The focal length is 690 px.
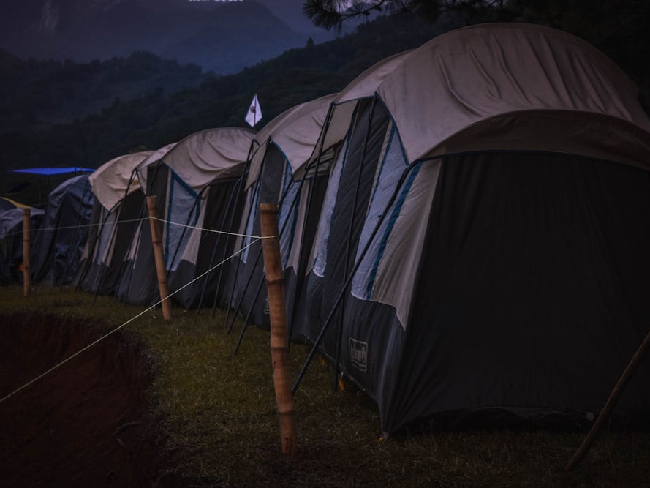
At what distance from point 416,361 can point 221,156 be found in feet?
25.7

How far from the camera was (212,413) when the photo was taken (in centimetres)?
509

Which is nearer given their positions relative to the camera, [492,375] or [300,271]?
[492,375]

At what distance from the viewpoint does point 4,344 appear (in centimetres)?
1173

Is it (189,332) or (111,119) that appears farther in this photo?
(111,119)

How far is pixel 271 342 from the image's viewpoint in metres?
4.24

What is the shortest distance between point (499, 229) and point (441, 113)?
91cm

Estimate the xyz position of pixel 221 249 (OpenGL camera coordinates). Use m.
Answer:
(-1.63, -0.08, -10.92)

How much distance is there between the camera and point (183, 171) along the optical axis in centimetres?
1166

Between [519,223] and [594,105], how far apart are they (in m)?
0.97

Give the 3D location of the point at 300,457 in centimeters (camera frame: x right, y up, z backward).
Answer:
(-14, -125, -405)

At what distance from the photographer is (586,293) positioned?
14.6 ft

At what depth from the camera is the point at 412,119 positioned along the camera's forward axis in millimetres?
4963

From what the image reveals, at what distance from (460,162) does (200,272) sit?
7.05 metres

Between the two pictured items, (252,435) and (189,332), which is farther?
(189,332)

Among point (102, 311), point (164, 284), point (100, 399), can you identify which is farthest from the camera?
point (102, 311)

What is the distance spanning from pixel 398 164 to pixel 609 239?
153cm

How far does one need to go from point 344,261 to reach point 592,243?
204 cm

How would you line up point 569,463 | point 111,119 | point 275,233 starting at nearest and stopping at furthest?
1. point 569,463
2. point 275,233
3. point 111,119

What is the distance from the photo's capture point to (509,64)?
198 inches

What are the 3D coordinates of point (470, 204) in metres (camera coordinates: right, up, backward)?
(0.96, 0.26, -4.59)

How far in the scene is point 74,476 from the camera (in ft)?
18.0

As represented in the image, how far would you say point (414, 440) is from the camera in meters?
4.17
